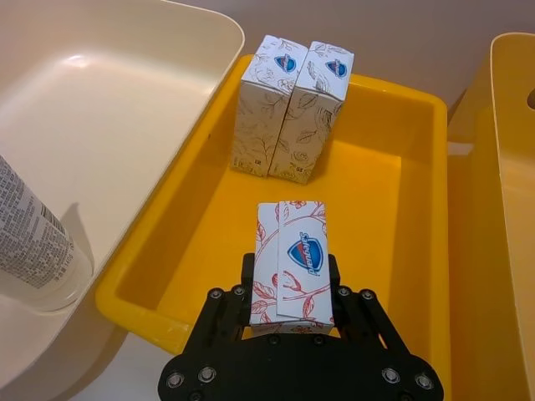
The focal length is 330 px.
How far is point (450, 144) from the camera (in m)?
0.26
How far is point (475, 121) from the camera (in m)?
0.22
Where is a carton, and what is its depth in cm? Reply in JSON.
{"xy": [318, 96], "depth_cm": 21.8}
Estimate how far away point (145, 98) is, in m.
0.36
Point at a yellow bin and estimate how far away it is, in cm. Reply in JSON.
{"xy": [379, 175], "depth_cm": 31.1}
